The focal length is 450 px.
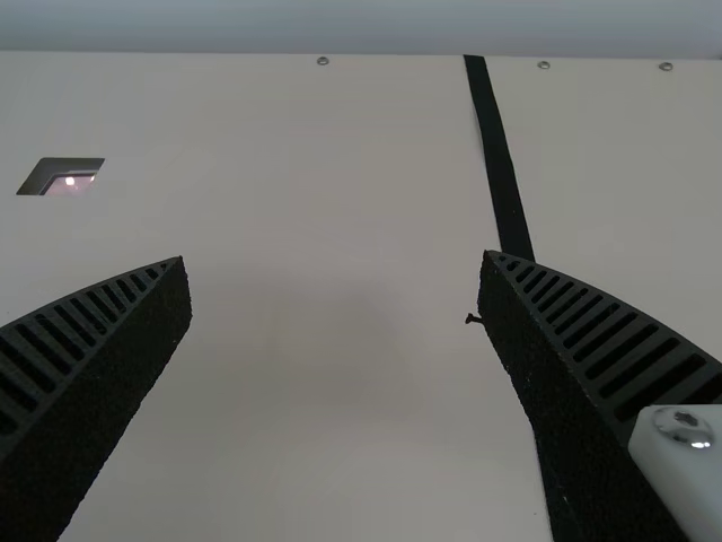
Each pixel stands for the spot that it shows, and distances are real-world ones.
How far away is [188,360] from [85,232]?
0.161 m

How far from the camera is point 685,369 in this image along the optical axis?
72mm

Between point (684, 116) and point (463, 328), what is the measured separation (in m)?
0.356

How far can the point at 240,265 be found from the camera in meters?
0.338

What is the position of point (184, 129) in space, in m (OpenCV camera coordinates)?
(-0.178, -0.141, 0.442)

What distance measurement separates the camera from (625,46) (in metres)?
0.549

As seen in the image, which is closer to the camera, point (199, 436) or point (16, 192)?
point (199, 436)

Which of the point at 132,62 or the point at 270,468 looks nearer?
the point at 270,468

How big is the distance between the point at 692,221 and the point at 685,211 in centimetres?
1.2

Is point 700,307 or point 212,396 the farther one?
point 700,307

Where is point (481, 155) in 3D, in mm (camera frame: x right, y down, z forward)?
(111, -108, 414)

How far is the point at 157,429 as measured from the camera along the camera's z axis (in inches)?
10.45

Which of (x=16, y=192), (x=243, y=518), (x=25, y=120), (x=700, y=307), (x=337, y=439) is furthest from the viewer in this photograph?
(x=25, y=120)

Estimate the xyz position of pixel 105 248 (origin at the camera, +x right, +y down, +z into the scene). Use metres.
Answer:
(-0.204, -0.017, 0.350)

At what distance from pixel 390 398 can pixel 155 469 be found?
14.3 centimetres

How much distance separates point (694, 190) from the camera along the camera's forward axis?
385 millimetres

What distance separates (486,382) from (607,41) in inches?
19.63

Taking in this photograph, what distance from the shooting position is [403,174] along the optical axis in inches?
15.67

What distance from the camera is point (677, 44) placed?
545 millimetres

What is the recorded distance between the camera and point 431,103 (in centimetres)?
46.4

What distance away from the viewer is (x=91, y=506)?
0.241 meters

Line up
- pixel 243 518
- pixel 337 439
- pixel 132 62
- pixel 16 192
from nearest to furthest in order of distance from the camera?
1. pixel 243 518
2. pixel 337 439
3. pixel 16 192
4. pixel 132 62

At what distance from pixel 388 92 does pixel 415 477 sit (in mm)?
383
